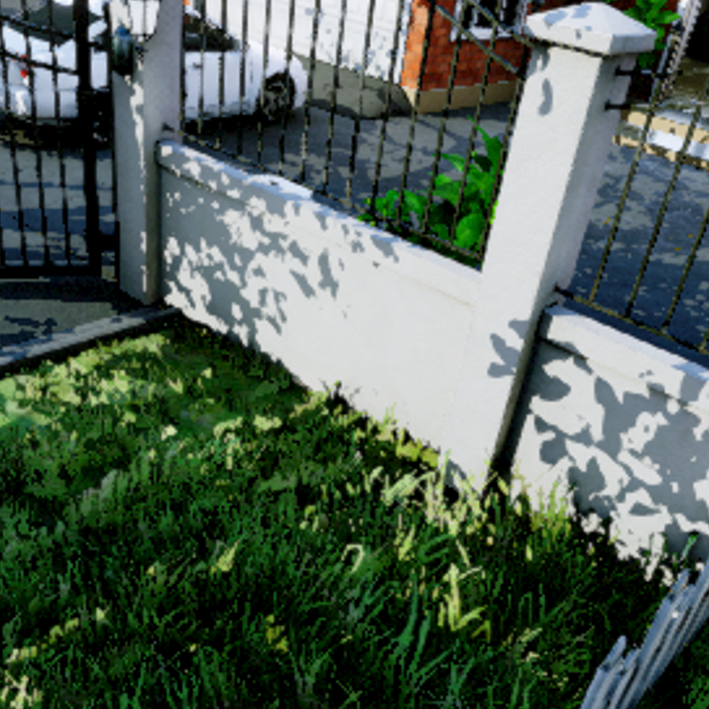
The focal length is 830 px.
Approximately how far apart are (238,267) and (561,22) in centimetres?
290

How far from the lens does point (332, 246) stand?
17.8ft

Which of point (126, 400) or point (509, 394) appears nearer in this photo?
point (509, 394)

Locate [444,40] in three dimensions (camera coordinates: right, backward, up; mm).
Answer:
(1349, -13753, 4691)

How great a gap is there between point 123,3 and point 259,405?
9.27ft

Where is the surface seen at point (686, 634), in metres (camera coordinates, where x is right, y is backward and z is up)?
(1.40, -3.43, -1.20)

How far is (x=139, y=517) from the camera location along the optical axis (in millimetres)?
4341

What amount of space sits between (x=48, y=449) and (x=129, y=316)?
2130mm

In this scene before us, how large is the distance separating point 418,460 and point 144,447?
1.74 metres

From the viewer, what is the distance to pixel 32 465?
477 cm

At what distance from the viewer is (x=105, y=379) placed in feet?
18.9

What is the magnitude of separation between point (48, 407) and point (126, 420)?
1.82 ft

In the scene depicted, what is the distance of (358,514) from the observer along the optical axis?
4.70m

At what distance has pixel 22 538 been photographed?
14.0 feet

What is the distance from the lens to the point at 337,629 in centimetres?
371

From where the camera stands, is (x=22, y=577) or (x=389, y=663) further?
(x=22, y=577)

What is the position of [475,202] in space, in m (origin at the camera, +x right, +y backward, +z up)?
(0.72, -5.23, 0.87)

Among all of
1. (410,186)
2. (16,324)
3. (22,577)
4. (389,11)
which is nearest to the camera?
(22,577)

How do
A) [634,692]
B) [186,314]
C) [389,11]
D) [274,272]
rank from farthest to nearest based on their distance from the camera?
1. [389,11]
2. [186,314]
3. [274,272]
4. [634,692]

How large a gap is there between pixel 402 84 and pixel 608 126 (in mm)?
10273

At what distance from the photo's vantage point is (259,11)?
1580 cm

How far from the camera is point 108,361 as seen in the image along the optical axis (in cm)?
590

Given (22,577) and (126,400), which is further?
(126,400)
